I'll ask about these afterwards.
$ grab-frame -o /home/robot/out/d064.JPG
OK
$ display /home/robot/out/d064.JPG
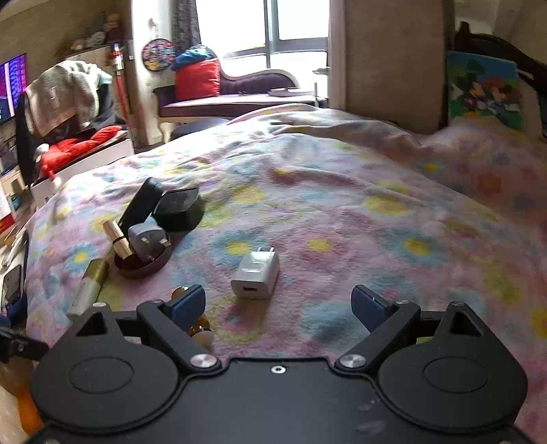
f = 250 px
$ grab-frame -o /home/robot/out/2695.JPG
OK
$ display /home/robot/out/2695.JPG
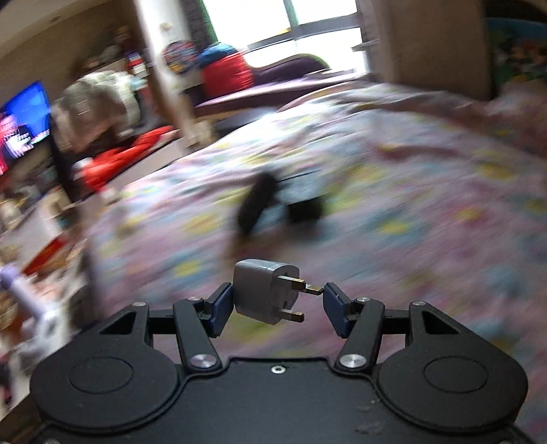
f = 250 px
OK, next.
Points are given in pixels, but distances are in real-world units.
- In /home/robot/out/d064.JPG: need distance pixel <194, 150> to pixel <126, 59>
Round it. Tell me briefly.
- The distance separating pixel <194, 150> and pixel <126, 59> is roughly 224 centimetres.
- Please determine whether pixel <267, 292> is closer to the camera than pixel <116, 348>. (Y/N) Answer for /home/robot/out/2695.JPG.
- N
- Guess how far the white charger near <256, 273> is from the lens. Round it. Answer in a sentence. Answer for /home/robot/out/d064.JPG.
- The distance between the lens and the white charger near <256, 273> is 21 centimetres.
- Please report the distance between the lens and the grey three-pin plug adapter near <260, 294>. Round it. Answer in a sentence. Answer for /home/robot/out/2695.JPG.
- Looking through the camera, the grey three-pin plug adapter near <260, 294> is about 13 centimetres away.
